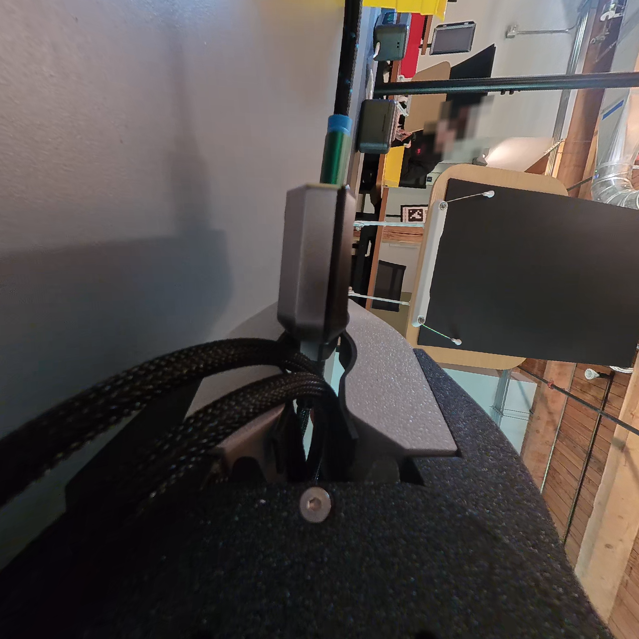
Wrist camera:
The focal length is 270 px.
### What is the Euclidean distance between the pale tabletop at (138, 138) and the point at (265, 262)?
0.1 metres

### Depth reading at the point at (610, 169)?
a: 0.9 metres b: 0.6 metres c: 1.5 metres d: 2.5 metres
d: 2.5 metres

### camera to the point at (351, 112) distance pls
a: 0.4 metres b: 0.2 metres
a: 0.4 metres

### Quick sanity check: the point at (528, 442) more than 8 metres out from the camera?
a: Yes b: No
b: No

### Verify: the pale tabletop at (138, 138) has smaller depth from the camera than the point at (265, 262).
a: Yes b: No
a: Yes

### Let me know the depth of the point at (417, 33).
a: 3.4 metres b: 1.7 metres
b: 1.7 metres

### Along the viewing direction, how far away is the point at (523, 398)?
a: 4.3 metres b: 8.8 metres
a: 4.3 metres

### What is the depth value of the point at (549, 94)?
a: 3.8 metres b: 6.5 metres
a: 3.8 metres

